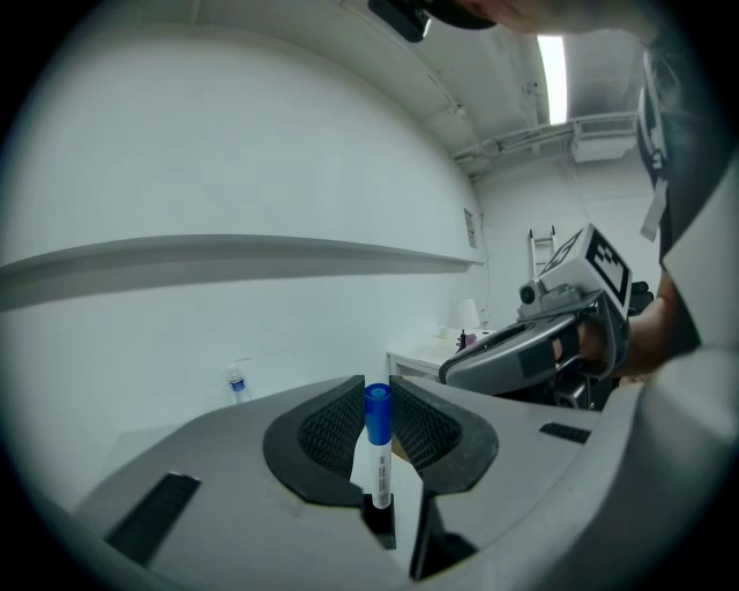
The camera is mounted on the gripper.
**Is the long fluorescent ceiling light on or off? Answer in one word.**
On

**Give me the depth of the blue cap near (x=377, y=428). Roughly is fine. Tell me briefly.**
The blue cap near (x=377, y=428) sits 102 mm from the camera.

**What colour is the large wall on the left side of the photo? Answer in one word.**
White

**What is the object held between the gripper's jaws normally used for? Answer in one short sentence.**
It is a marker, used for writing or drawing.

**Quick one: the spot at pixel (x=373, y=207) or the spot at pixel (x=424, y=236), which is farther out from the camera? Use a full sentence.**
Seen from the camera, of the spot at pixel (x=424, y=236) and the spot at pixel (x=373, y=207) the further one is the spot at pixel (x=424, y=236).

